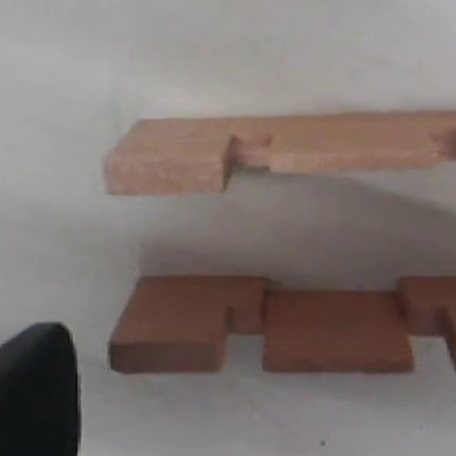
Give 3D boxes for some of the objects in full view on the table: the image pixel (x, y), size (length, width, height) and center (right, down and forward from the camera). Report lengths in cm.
brown notched block: [168, 325], [2.4, 0.7, 2.4], [-0.6, 1.6, 14.1] cm
brown notched block: [306, 331], [2.5, 0.4, 2.1], [1.9, 1.7, 14.0] cm

